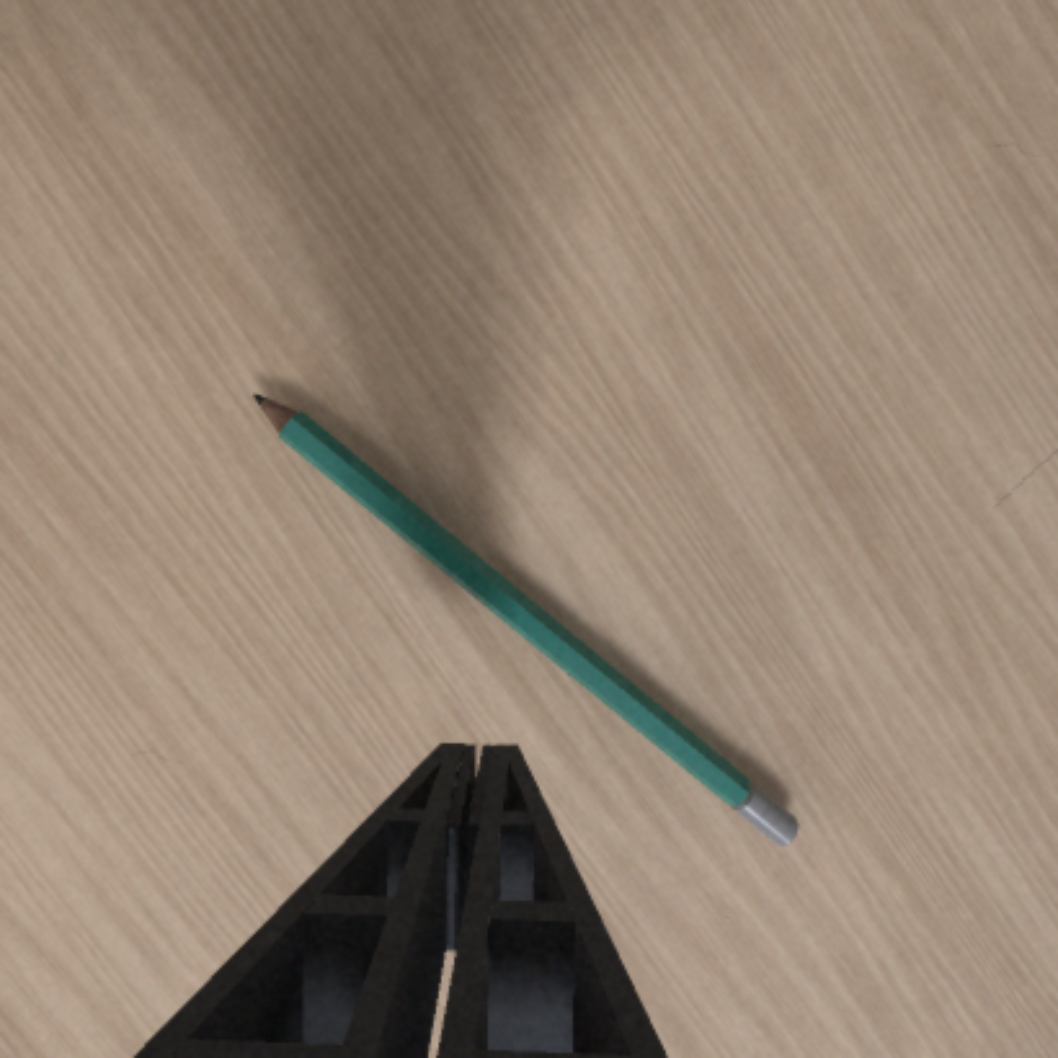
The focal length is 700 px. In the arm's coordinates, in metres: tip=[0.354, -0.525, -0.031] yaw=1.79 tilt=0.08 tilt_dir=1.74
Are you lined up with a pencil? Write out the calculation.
Pencil: pixel (530, 620)
Spot straight below the gripper: (481, 708)
Offset right in the picture ≈ 0.010 m
Offset up in the picture ≈ 0.021 m
Picture right, in the arm's axes = (cos(yaw), sin(yaw)) = (cos(1.79), sin(1.79)) = (-0.217, 0.976)
Picture up, in the arm's axes = (-sin(yaw), cos(yaw)) = (-0.976, -0.217)
Move = offset right · picture right + offset up · picture up = 0.010 · (-0.217, 0.976) + 0.021 · (-0.976, -0.217) = (-0.023, 0.005) m
Goal = tip + move = (0.354, -0.525) + (-0.023, 0.005) = (0.331, -0.520) m
Length of the move = √((-0.023)² + 0.005²) = 0.024 m
Lined up (within 0.02 m)? 0.024 ≥ 0.02, so no
